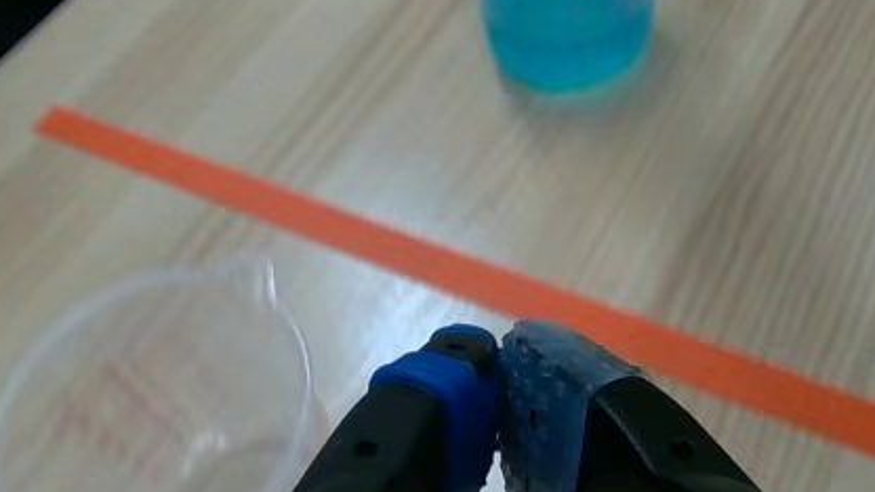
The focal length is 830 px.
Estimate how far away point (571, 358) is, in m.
0.113
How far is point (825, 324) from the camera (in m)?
0.293
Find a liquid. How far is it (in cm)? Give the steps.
Location: (568, 5)
Endpoints: (484, 16), (653, 16)
Apparent span = 653 − 484 = 169 px
Physical span ≈ 7.4 cm
Distance from the camera = focal length × physical span ÷ apparent span = 830 × 7.4 ÷ 169 = 36.3 cm
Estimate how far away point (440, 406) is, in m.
0.105
